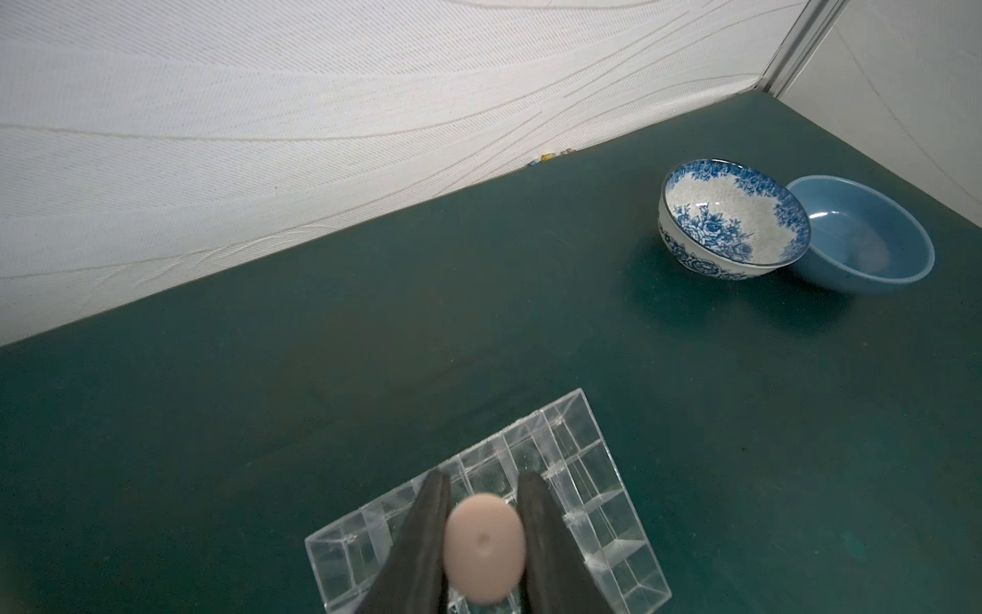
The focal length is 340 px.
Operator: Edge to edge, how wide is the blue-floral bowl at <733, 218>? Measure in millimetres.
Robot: 114 mm.
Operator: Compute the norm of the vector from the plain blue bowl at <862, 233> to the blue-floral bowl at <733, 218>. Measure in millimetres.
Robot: 125 mm.
